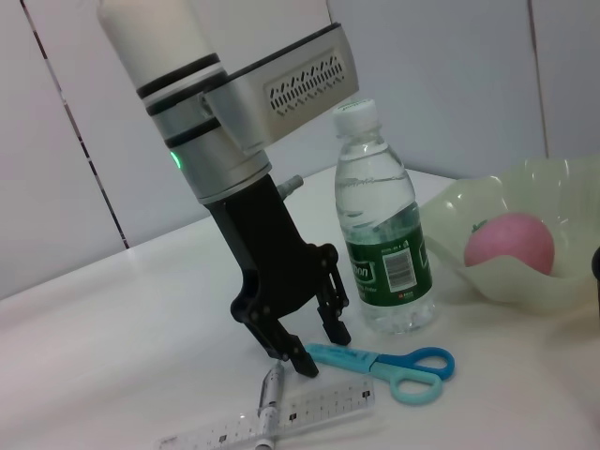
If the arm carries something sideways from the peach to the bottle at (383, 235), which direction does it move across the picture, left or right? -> left
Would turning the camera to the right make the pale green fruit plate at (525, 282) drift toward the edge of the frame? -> no
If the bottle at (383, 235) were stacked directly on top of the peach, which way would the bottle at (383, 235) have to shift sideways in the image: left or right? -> right
